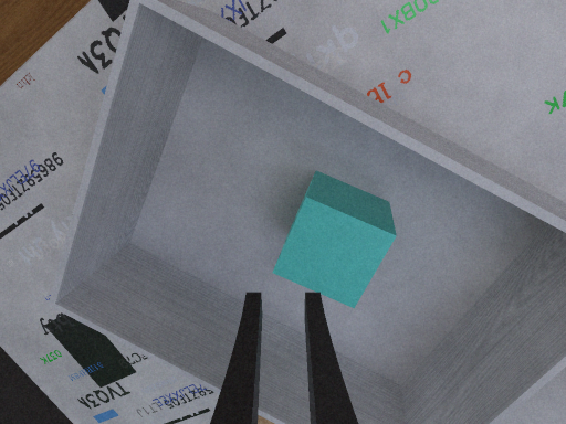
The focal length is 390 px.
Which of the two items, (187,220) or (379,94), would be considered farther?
(187,220)

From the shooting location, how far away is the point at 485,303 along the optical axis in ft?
0.881

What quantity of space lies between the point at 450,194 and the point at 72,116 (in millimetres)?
273

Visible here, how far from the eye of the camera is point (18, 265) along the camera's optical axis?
0.351 metres

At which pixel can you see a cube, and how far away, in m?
(336, 240), 0.223 m

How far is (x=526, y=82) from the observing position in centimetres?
22.7

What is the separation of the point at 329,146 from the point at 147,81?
0.386 ft

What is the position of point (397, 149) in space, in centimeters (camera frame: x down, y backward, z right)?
(-4.0, -25.1, 7.4)

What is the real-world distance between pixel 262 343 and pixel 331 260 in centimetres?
10.1

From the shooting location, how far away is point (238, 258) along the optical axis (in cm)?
30.3

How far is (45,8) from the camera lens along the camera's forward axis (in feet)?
3.293

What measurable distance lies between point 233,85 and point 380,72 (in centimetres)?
9.3

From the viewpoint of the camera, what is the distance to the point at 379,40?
0.762 ft

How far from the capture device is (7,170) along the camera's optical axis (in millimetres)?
315

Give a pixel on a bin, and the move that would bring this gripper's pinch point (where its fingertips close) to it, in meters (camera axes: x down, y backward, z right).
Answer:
(231, 201), offset (-0.040, -0.147, -0.038)

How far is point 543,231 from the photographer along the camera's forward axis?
0.250 metres

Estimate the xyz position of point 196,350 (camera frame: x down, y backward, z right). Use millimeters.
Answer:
(91, -256, -57)

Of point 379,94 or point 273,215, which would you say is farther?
point 273,215

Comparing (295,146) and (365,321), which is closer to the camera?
(295,146)
